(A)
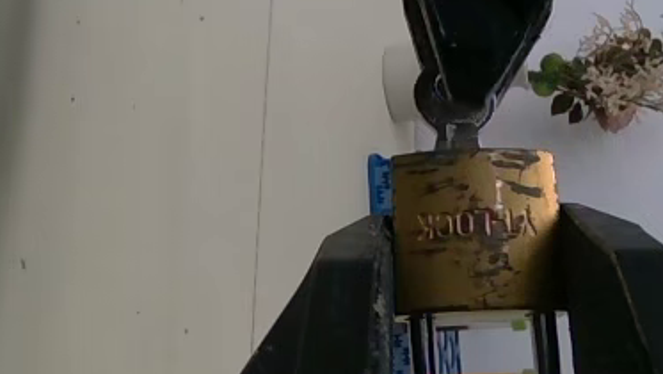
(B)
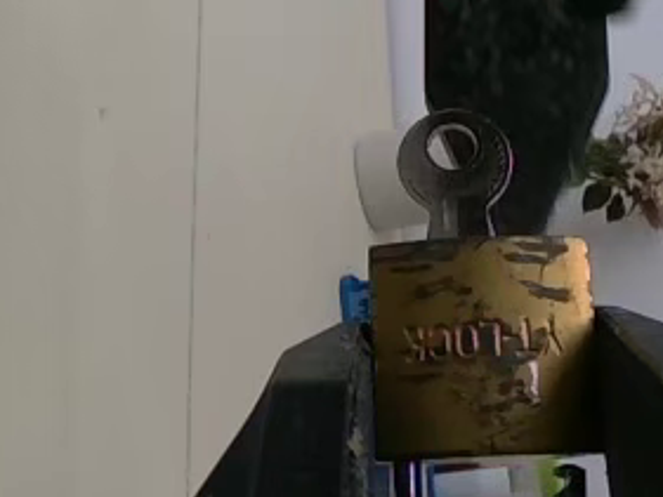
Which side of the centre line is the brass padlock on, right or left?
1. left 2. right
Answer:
2
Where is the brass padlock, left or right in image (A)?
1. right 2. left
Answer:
1
